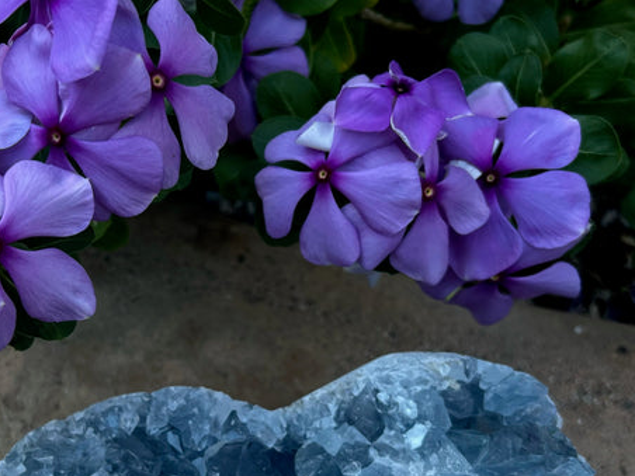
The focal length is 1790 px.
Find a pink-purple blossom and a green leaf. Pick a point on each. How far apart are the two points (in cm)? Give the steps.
Pink-purple blossom: at (72, 121), depth ≈ 36.9 cm
Green leaf: at (586, 66), depth ≈ 46.0 cm
Offset in the image plane ≈ 12.6 cm
Depth offset = 46.0 - 36.9 = 9.1 cm
Straight-line distance = √(offset in the image plane² + depth offset²) = √(12.6² + 9.1²) = 15.5 cm
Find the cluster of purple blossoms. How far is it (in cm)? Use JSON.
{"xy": [436, 190], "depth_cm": 41.6}
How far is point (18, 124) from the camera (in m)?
0.368
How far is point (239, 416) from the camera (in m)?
0.440
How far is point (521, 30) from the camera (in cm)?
46.5
